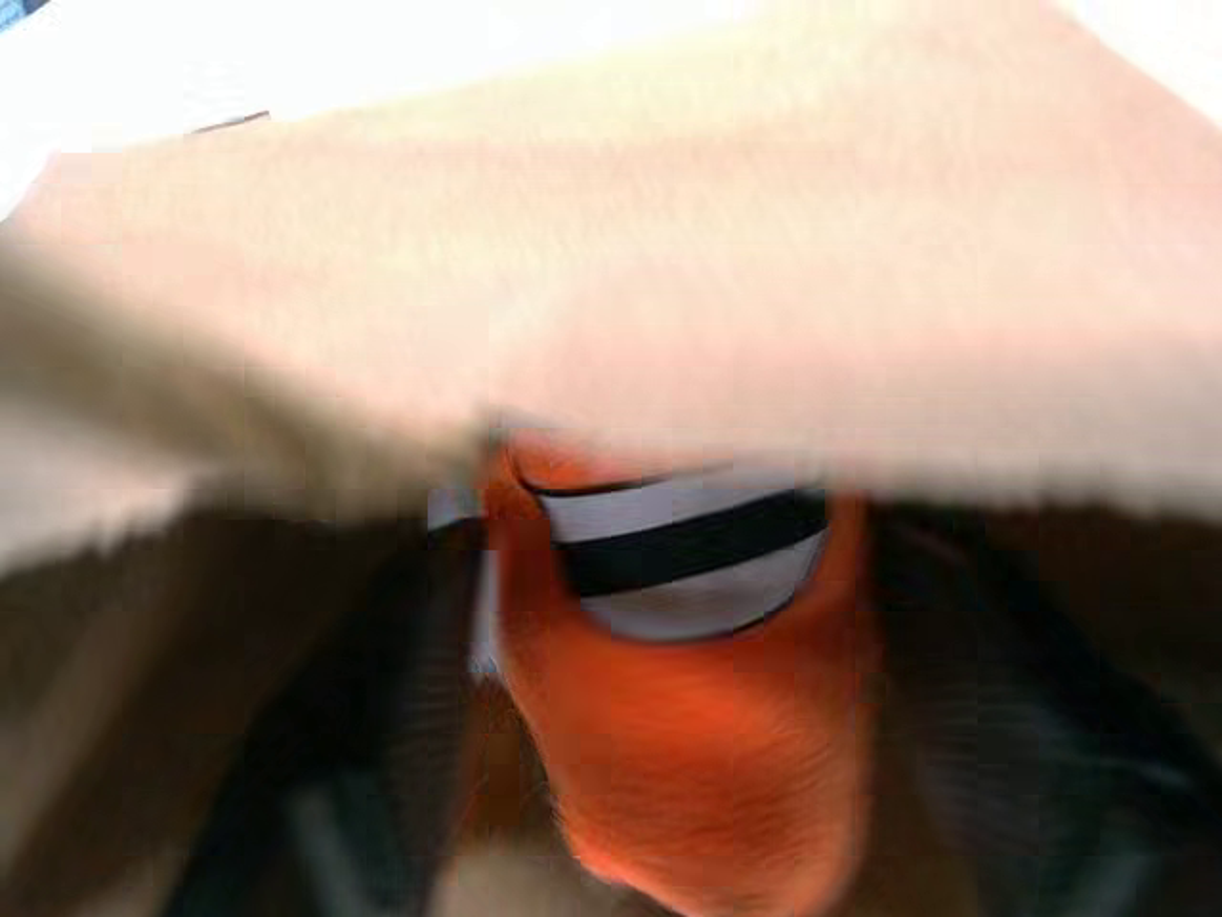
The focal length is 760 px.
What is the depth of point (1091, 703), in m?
0.062
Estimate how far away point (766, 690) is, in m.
0.086
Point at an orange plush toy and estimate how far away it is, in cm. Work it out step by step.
Location: (690, 654)
Opposite edges: (505, 676), (865, 676)
Size in pixels = 865 - 505 = 360 px
True size ~ 4.4 cm
Depth = focal length * true size / size in pixels = 760 * 4.4 / 360 = 9.3 cm
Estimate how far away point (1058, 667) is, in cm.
6.5
